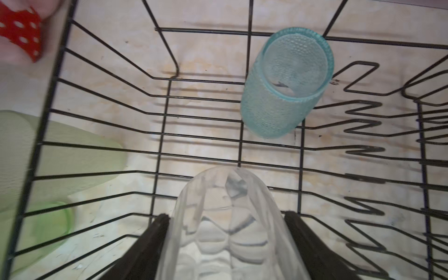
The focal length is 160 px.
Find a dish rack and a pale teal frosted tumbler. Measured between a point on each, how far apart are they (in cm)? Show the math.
Dish rack: at (355, 149), depth ≈ 21.8 cm
Pale teal frosted tumbler: at (291, 71), depth ≈ 11.2 cm
Offset across the image ≈ 14.5 cm
Depth offset = 21.8 - 11.2 = 10.6 cm
Straight-line distance = √(offset across the image² + depth offset²) = √(14.5² + 10.6²) = 18.0 cm
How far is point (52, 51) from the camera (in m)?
0.270
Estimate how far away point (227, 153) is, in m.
0.227
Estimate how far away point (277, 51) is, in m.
0.114
